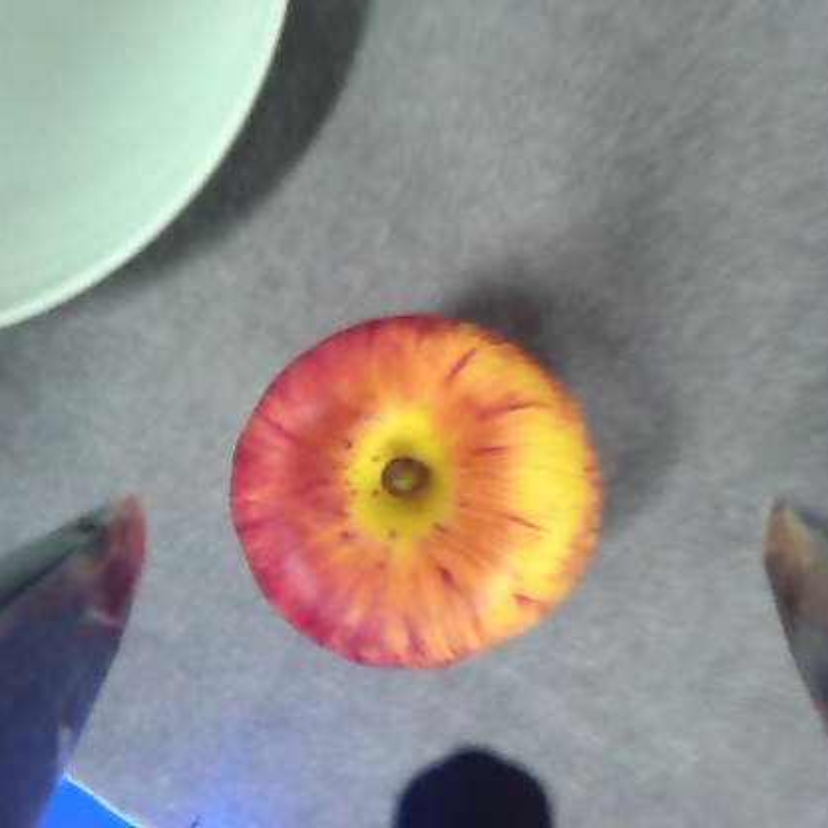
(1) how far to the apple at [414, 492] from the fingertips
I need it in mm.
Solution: Around 31 millimeters, I'd say.
